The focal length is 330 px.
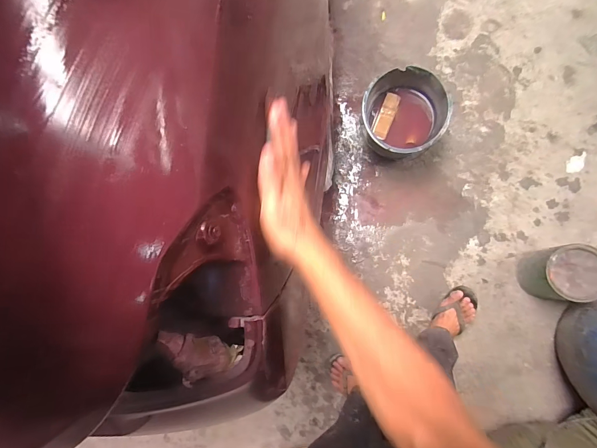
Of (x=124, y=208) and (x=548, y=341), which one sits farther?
(x=548, y=341)

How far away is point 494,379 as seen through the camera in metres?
1.138

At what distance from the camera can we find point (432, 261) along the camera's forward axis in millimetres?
1198

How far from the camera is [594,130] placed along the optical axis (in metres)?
1.088

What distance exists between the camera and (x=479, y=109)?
45.69 inches

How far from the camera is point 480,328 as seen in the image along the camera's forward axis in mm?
1160

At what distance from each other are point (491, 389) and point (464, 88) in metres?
1.031

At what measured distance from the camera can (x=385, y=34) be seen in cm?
120.3

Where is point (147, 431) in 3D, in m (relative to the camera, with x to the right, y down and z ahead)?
(-0.295, 0.409, 0.615)

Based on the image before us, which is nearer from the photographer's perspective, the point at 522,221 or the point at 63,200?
the point at 63,200

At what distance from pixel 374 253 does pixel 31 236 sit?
1.115m

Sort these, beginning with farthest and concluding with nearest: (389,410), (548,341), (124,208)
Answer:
(548,341)
(389,410)
(124,208)

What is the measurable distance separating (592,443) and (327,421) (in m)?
0.736

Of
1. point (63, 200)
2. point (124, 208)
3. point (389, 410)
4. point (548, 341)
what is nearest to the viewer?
point (63, 200)

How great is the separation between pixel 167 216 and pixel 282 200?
13.3cm

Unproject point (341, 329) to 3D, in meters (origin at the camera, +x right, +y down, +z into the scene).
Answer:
(0.047, 0.119, 0.366)

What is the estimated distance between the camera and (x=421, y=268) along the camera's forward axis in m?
1.207

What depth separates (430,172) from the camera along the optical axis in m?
1.193

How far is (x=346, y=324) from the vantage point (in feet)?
1.189

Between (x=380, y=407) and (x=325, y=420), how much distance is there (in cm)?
98.6

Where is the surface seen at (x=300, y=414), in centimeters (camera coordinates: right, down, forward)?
(0.5, 72.0, 120.7)

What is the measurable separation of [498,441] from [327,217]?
2.768 feet

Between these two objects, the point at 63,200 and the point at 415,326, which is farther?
the point at 415,326
